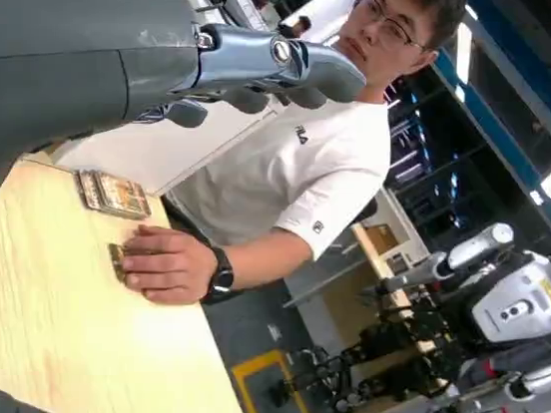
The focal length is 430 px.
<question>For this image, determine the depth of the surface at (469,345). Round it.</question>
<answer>1.9 m</answer>
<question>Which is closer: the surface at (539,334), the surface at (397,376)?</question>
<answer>the surface at (539,334)</answer>
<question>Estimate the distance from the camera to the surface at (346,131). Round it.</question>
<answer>0.9 m</answer>
